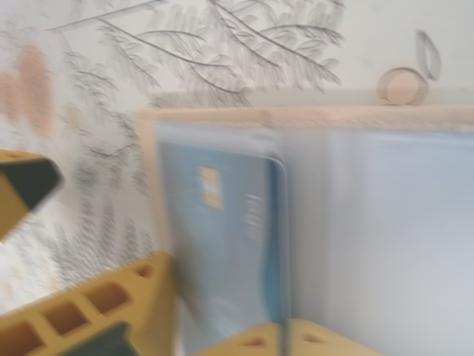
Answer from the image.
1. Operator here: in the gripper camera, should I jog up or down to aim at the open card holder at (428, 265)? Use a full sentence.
Judging by the wrist camera, the tool tip reaches alignment with the open card holder at (428, 265) by moving up.
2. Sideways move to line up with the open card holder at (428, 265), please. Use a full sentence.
Lining my fingers up with the open card holder at (428, 265) takes a sideways move of 30 mm right.
